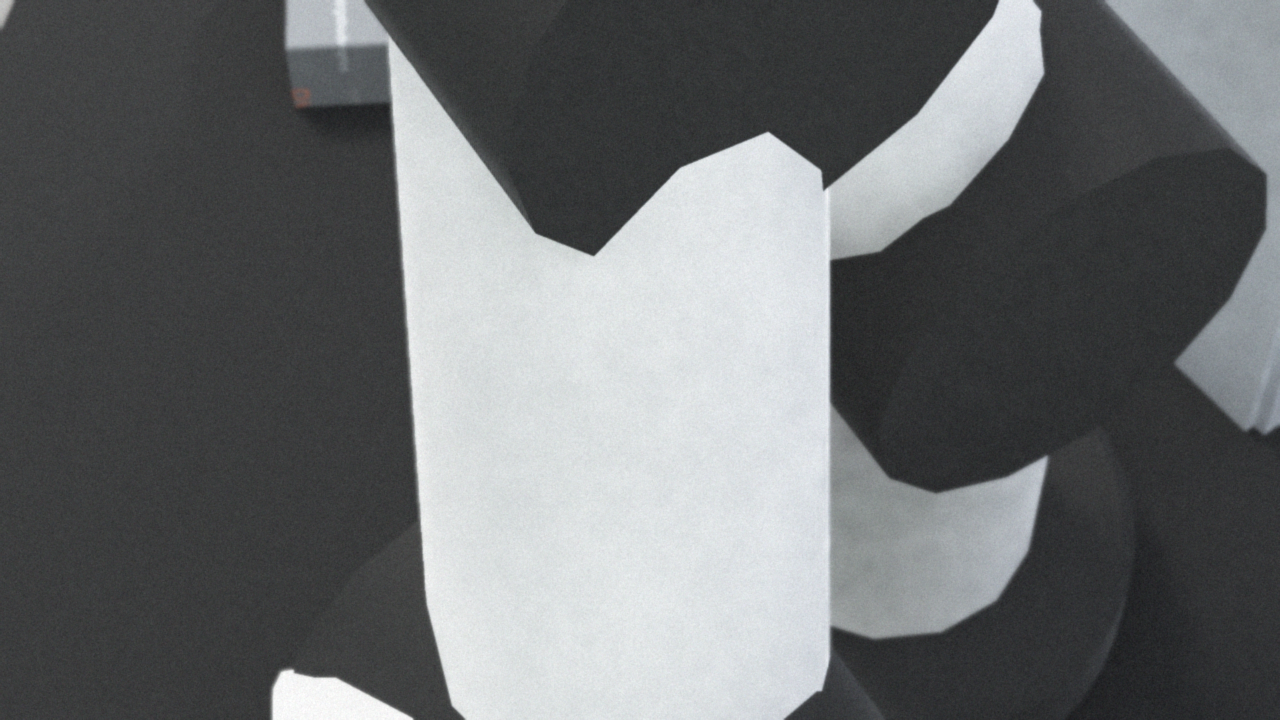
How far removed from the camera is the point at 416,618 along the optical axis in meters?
0.588

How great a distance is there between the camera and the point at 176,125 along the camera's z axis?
927mm

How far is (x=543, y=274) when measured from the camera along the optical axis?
51.8cm

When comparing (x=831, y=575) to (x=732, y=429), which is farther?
(x=831, y=575)

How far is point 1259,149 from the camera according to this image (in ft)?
2.547

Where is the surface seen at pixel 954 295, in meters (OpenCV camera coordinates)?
(0.066, -0.014, 0.602)

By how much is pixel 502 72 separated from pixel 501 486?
0.101 metres

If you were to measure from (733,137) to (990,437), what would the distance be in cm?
17.4

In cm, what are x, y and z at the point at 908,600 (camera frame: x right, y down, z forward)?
(7.1, 6.4, 76.4)

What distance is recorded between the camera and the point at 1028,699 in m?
0.771

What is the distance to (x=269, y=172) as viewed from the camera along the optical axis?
91.6cm

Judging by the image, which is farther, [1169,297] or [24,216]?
[24,216]

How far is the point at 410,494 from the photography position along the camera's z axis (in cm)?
84.7

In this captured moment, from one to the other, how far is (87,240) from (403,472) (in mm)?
134

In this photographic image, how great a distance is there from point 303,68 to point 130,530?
6.55 inches

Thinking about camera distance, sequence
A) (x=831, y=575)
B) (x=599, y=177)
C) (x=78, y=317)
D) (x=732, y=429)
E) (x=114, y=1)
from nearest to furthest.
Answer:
(x=599, y=177)
(x=732, y=429)
(x=831, y=575)
(x=78, y=317)
(x=114, y=1)

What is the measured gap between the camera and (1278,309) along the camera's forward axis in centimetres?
80.9

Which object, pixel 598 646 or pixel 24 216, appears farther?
pixel 24 216

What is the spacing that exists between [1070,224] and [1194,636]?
0.813 ft

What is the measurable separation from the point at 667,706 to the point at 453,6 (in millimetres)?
153

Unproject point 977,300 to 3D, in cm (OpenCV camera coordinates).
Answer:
(7.1, -1.3, 60.8)

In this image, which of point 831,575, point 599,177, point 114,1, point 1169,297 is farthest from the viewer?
point 114,1

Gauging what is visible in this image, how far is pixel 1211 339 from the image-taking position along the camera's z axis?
0.848 meters
